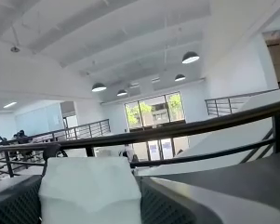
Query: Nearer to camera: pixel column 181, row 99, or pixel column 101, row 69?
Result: pixel column 101, row 69
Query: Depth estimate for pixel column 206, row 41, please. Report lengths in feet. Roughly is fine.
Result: 18 feet
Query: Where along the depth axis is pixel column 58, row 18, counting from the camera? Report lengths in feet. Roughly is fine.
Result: 9 feet
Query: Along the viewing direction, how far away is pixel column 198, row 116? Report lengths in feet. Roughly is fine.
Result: 26 feet
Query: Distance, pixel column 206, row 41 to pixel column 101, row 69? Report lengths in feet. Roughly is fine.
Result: 15 feet
